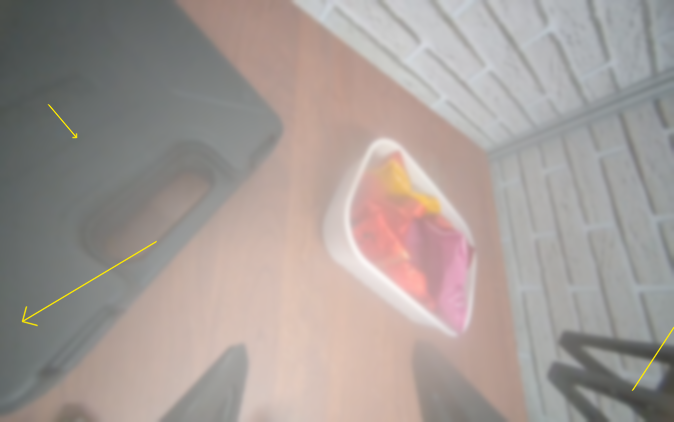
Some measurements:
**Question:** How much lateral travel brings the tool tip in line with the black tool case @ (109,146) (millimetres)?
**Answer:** 134 millimetres to the left.

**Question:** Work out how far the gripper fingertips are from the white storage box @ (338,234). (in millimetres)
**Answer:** 156 millimetres.

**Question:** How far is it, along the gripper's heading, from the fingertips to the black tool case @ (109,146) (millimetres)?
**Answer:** 83 millimetres.

